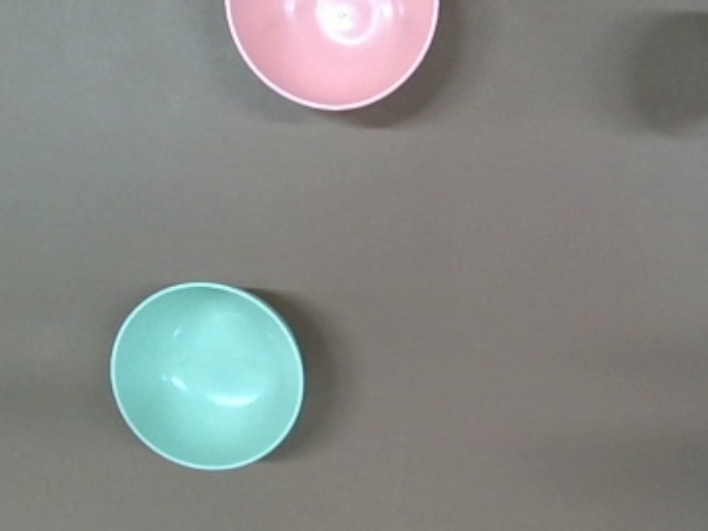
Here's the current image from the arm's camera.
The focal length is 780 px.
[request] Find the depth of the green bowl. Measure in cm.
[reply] 58.6 cm
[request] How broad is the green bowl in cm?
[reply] 13.3 cm
